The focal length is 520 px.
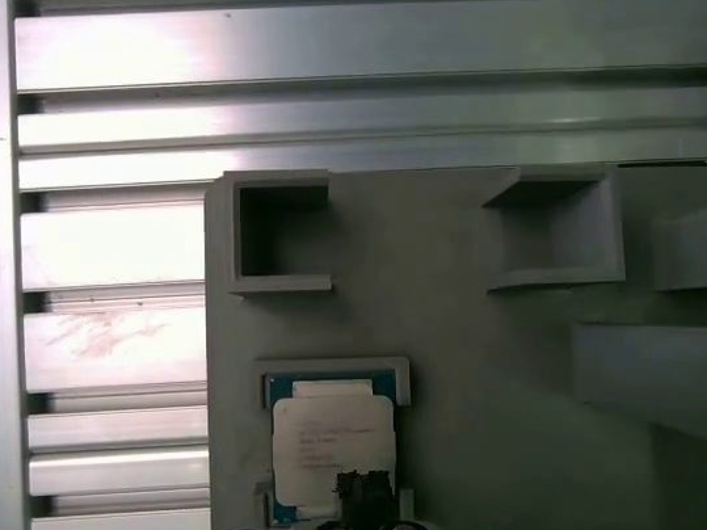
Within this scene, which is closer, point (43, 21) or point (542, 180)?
point (542, 180)

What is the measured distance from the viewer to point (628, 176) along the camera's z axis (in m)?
0.215

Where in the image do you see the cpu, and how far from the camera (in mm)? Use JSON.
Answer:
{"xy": [332, 442], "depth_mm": 180}

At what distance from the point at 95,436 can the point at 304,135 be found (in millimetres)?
145

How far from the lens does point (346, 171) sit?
0.212 metres

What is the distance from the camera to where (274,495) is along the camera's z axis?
0.180 m

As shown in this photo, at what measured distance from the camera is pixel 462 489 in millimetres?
197

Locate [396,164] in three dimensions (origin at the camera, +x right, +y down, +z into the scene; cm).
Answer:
(1.7, -4.0, 21.4)

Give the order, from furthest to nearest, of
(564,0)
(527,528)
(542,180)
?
1. (564,0)
2. (527,528)
3. (542,180)

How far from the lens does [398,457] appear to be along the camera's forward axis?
0.194 m

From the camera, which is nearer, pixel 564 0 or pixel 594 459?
pixel 594 459

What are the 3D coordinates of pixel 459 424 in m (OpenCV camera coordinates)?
(0.041, 0.061, 0.199)

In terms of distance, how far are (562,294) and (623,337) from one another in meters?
0.035

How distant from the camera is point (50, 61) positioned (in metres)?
0.207

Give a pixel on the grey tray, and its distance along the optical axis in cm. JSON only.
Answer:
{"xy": [489, 403], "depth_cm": 20.1}

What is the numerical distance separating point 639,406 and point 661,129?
0.122 m

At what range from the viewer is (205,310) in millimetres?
202

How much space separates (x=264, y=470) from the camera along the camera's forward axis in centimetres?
19.1

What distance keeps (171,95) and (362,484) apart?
6.53 inches
